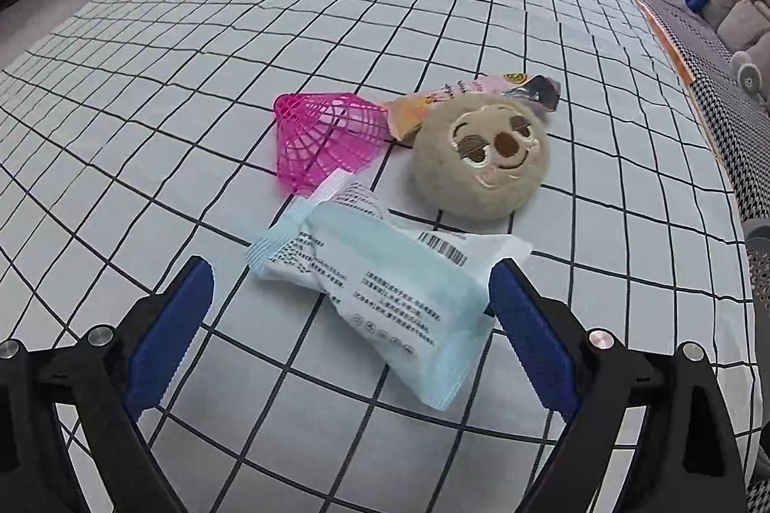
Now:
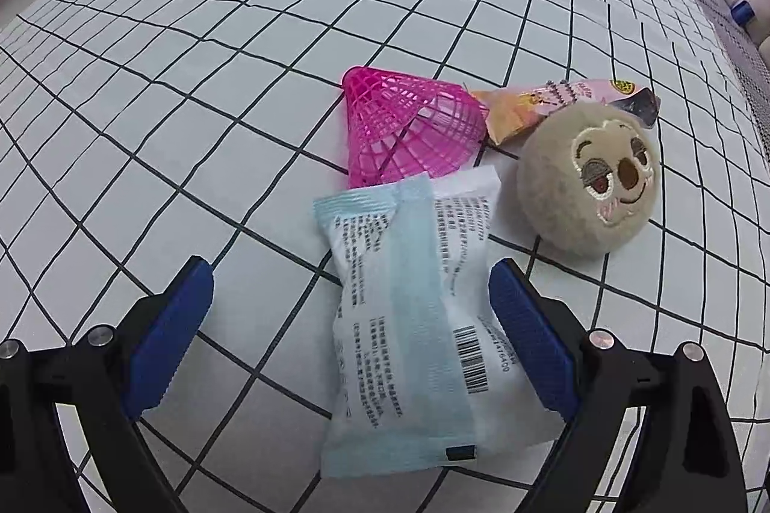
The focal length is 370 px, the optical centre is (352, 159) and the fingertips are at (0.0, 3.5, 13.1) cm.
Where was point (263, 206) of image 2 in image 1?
[215, 205]
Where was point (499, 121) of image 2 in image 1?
[401, 122]
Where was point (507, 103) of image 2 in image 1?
[406, 106]
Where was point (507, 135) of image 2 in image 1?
[407, 132]
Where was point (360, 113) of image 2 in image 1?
[287, 129]
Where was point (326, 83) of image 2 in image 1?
[264, 110]
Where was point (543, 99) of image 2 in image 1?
[437, 98]
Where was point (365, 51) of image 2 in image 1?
[297, 81]
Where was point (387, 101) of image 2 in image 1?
[310, 118]
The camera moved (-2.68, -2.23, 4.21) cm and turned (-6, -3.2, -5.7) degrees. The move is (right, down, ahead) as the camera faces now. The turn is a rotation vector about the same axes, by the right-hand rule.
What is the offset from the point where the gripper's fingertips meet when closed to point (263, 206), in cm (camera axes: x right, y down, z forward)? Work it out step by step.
Same point in image 1: (215, 205)
Lens distortion: small
Corrected for the turn = (215, 205) rotated by (6, 3.2, 5.7) degrees = (237, 153)
Shift in y = 153 - 206 = -53 px
Pixels from centre = 153 - 159 = -6 px
Depth = (focal length · move down - pixels from centre · move ahead) / shift = (370 · (-2.23) - (-6) · 4.21) / (-53) = (-825.1 - (-25.26)) / (-53) = -799.84 / (-53) = 15.1 cm
Right of the camera = (x - centre x) · depth / focal length = (263 - 352) · 15.1 / 370 = -3.6 cm
Down from the camera = (y - centre y) · depth / focal length = (206 - 159) · 15.1 / 370 = 1.9 cm
Offset = (right, down, depth) - fingertips = (-3.6, 1.9, 15.1) - (0.0, 3.5, 13.1) = (-3.6, -1.6, 2.0) cm
Between the fingers? no
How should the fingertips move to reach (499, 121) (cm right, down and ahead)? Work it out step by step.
Same point in image 1: (401, 122)
Lens distortion: too large to triangulate
Depth ≈ 16.4 cm
Right of the camera ≈ 7.0 cm
Down from the camera ≈ -1.8 cm
Offset = (right, down, depth) - fingertips = (7.0, -1.8, 16.4) - (0.0, 3.5, 13.1) = (7.0, -5.3, 3.3) cm
Between the fingers? no
